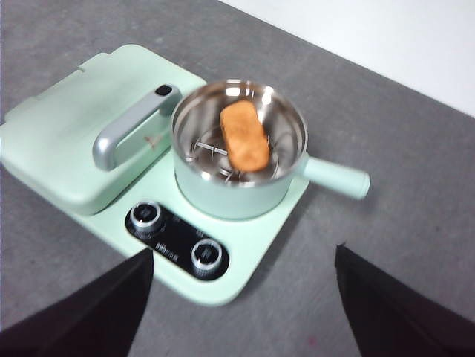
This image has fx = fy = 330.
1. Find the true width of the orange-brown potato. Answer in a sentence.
I'd put it at 4.6 centimetres.
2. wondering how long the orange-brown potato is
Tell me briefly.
Somewhere around 8.7 centimetres.
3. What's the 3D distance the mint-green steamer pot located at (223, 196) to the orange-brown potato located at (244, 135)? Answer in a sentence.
The distance is about 7.2 centimetres.
